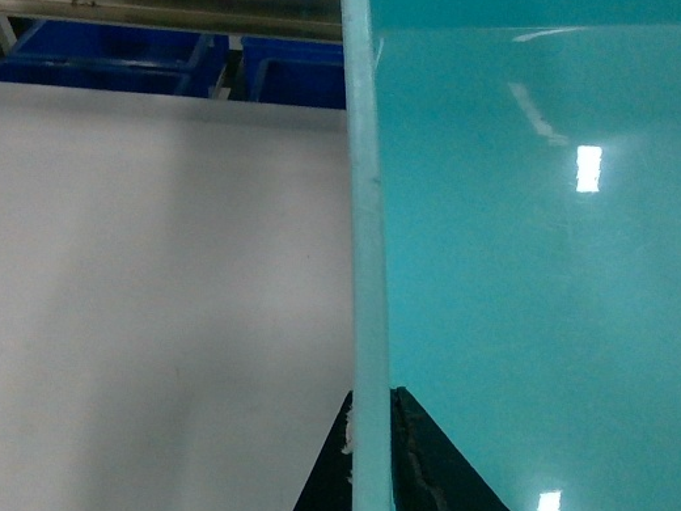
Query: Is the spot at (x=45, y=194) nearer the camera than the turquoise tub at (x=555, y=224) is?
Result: No.
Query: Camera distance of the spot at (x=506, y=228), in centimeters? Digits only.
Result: 17.4
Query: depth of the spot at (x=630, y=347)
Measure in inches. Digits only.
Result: 6.4
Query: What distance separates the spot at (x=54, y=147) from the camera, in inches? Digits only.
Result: 16.1
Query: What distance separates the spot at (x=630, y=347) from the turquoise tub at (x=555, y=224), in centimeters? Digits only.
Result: 4.5
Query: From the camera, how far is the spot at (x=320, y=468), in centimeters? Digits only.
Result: 7.3
